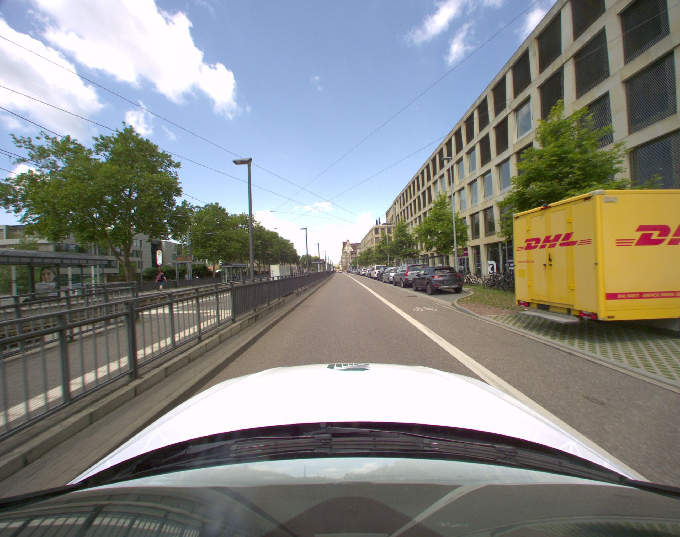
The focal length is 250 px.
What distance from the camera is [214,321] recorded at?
536cm

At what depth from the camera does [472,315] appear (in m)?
7.59

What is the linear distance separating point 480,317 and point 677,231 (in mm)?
3976

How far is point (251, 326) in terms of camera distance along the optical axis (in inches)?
235

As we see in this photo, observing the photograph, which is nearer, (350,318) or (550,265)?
(550,265)

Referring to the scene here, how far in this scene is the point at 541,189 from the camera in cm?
968

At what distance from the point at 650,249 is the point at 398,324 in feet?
16.2

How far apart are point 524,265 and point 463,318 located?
2053 mm

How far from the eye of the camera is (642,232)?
183 inches

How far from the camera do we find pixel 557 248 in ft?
17.6

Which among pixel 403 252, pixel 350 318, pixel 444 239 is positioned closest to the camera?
pixel 350 318

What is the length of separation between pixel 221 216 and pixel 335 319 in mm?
51697

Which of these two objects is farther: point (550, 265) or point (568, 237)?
point (550, 265)

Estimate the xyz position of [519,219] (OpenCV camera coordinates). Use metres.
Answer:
(4.39, -1.17, 6.39)

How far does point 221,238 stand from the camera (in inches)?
2065

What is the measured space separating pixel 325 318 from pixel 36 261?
16.5m

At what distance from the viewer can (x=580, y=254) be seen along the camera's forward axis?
489 cm

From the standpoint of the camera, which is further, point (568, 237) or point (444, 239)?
point (444, 239)

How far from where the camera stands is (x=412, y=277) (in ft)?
60.2

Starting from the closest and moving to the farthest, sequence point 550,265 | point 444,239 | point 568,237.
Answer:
point 568,237, point 550,265, point 444,239

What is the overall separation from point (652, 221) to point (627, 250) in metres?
0.74

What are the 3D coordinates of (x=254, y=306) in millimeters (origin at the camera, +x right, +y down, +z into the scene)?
(-2656, 1138, 7445)

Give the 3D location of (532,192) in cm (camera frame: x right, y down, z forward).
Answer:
(746, -293, 1011)
